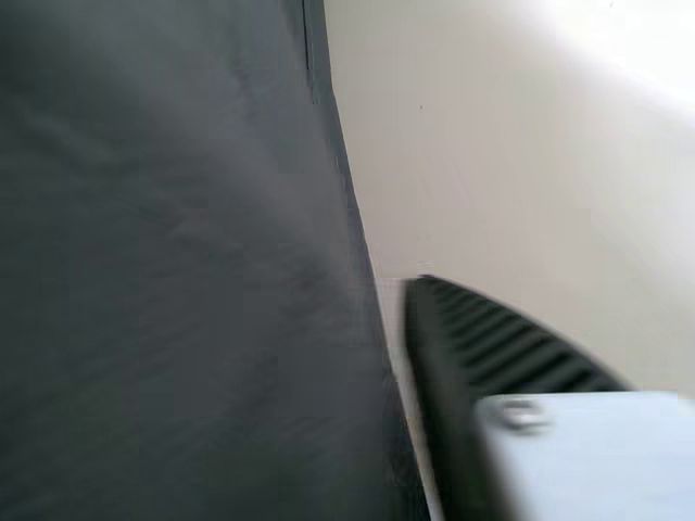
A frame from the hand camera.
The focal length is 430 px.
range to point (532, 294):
14.6 cm
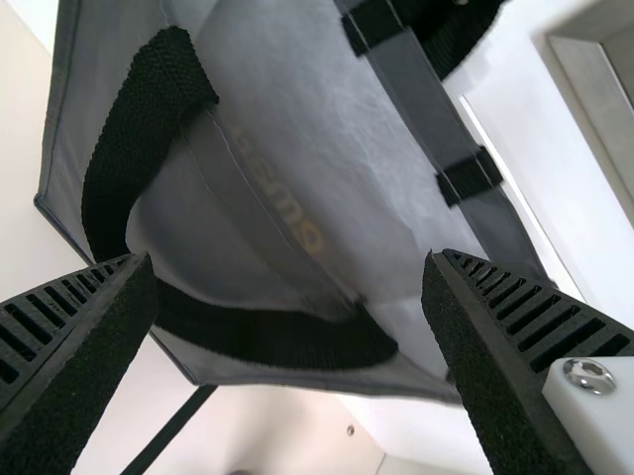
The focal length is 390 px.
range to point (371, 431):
62.3 cm
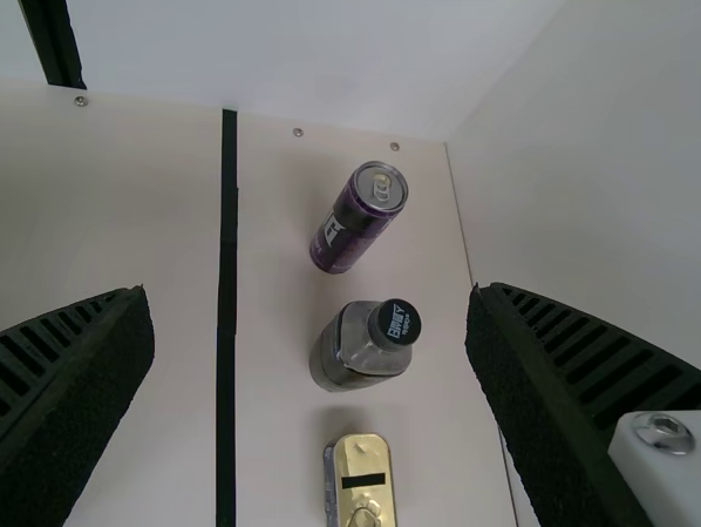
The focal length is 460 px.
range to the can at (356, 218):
43.3 cm
